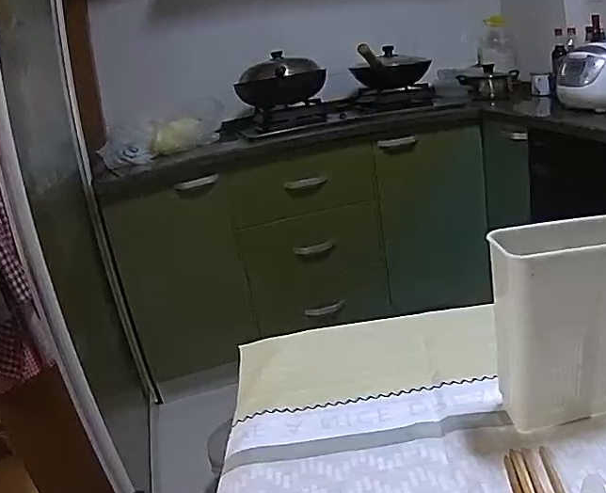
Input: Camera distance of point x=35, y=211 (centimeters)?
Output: About 112.4 centimeters.
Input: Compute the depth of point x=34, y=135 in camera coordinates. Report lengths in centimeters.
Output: 121.5 centimeters or so.
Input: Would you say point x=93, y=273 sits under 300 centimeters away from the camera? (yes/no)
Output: yes
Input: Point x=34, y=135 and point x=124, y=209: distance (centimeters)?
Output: My estimate is 52.7 centimeters.
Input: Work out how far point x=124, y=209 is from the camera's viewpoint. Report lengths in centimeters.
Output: Point x=124, y=209 sits about 171.6 centimeters away.
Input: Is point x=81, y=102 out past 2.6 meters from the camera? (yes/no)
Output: no
